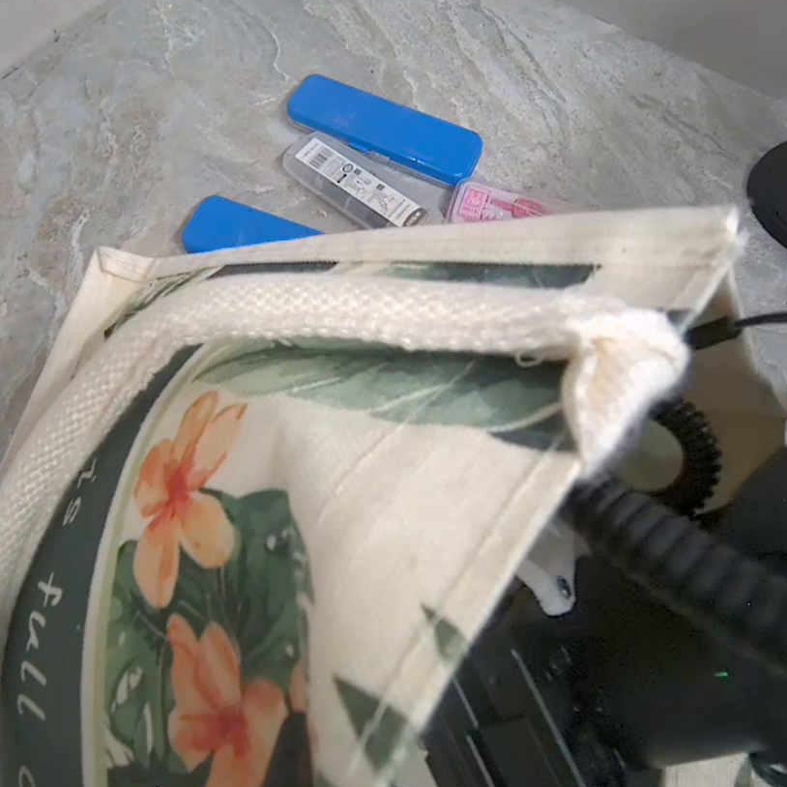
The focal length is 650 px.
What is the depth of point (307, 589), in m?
0.096
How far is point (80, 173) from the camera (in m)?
0.510
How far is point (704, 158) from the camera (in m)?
0.527
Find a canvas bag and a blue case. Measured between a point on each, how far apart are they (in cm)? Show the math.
Canvas bag: at (255, 410), depth ≈ 12.7 cm
Blue case: at (417, 139), depth ≈ 51.5 cm
Difference in the image plane ≈ 19.2 cm
Depth difference = 51.5 - 12.7 = 38.8 cm
Distance = √(difference in the image plane² + depth difference²) = √(19.2² + 38.8²) = 43.3 cm
